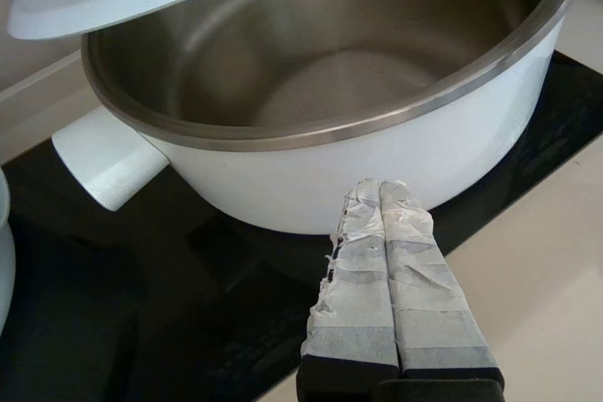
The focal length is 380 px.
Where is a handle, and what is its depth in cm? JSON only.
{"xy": [114, 161], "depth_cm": 22.0}
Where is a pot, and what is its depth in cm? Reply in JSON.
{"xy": [293, 97], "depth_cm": 34.8}
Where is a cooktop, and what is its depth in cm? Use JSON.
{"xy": [163, 298], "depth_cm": 27.3}
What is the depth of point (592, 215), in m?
0.250
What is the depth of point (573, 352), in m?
0.216
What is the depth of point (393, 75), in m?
0.334
